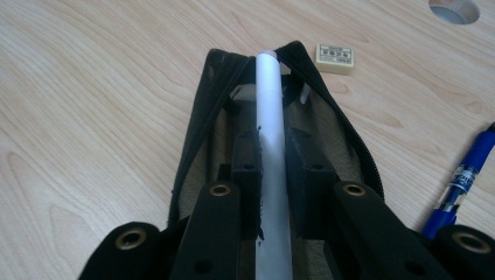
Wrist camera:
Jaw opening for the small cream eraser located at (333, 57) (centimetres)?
3.2 cm.
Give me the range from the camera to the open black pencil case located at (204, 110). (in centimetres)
12.5 cm.
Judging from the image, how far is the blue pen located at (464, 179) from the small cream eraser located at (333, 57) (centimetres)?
13.1 cm.
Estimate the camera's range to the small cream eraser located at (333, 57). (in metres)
0.217 m.
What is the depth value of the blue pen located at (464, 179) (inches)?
6.9 in.
